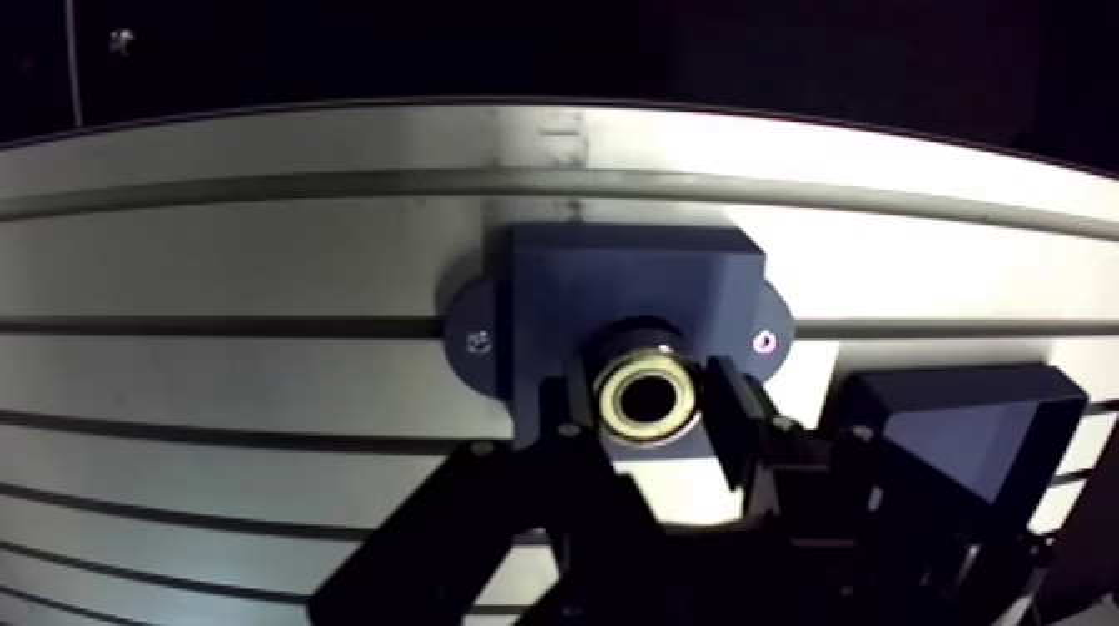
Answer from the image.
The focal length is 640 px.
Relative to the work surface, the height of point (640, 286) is three centimetres.
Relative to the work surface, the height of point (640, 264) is three centimetres.
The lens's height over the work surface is nineteen centimetres.
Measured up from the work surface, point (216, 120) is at zero centimetres.
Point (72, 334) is zero centimetres above the work surface.
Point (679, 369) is four centimetres above the work surface.
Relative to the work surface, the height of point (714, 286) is three centimetres.
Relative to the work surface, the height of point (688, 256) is three centimetres.
